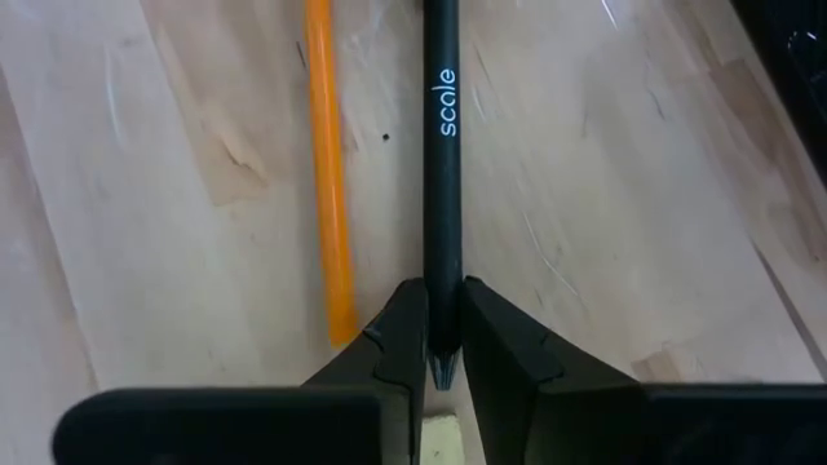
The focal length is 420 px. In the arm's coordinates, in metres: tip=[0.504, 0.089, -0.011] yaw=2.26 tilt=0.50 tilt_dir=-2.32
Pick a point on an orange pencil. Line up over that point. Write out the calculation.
Orange pencil: pixel (327, 181)
Going straight down, the gripper lands at: (451, 302)
Error right in the image ≈ -0.033 m
Error up in the image ≈ 0.032 m
Image right, in the arm's axes = (cos(yaw), sin(yaw)) = (cos(2.26), sin(2.26)) = (-0.636, 0.772)
Image up, in the arm's axes = (-sin(yaw), cos(yaw)) = (-0.772, -0.636)
Move = error right × image right + error up × image up = -0.033 × (-0.636, 0.772) + 0.032 × (-0.772, -0.636) = (-0.004, -0.046) m
Target = tip + move = (0.504, 0.089) + (-0.004, -0.046) = (0.500, 0.043) m
Distance to move = √((-0.004)² + (-0.046)²) = 0.046 m
Lined up to begin with (within 0.02 m)? 0.046 ≥ 0.02, so no
